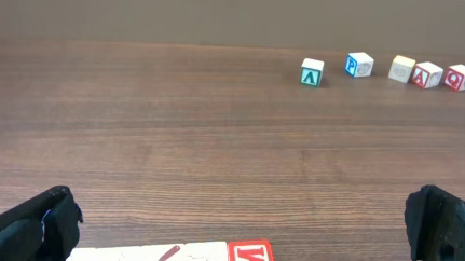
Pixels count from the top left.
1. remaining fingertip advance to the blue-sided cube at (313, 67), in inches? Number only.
15
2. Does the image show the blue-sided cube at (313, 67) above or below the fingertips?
above
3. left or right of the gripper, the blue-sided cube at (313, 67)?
right
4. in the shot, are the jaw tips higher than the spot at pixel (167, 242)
yes
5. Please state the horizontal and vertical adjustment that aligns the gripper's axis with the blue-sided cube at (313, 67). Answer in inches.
right 4, down 5
